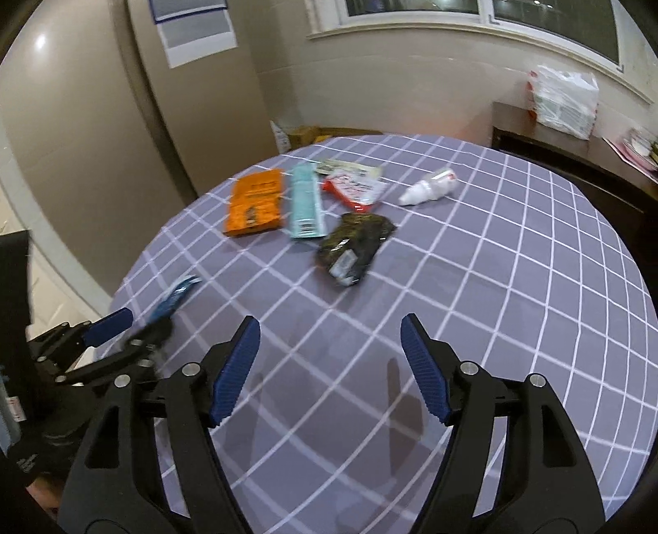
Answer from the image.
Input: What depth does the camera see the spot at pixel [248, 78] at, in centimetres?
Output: 73.4 centimetres.
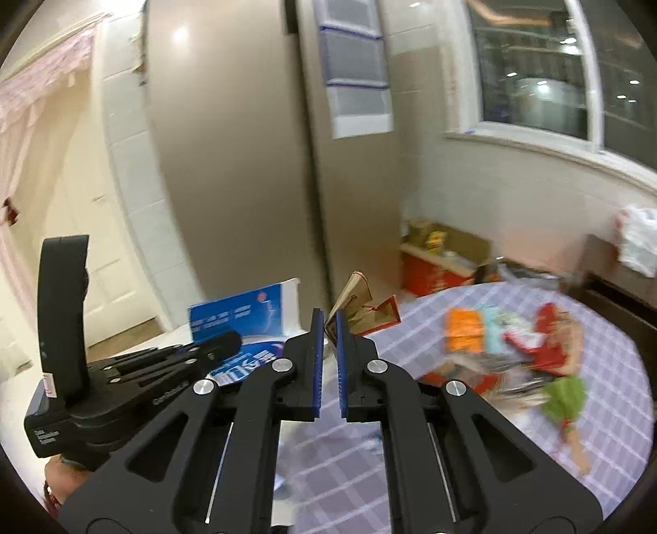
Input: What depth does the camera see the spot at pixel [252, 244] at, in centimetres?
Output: 73.4 centimetres.
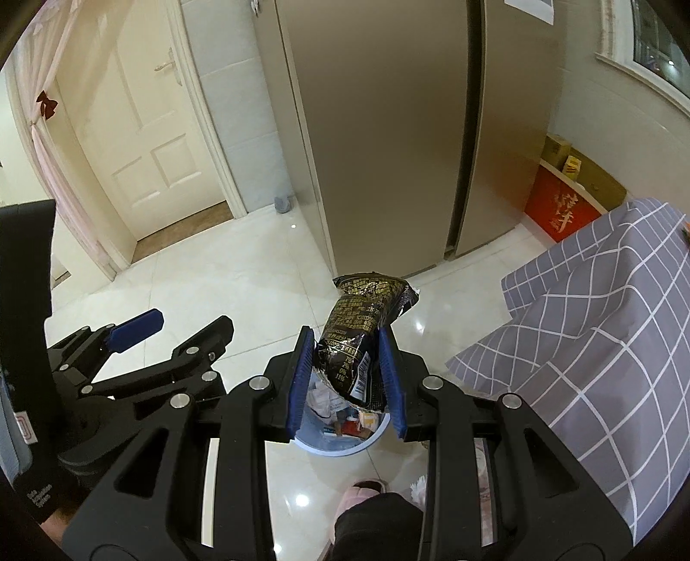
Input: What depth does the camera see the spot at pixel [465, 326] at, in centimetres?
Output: 82.6 centimetres.
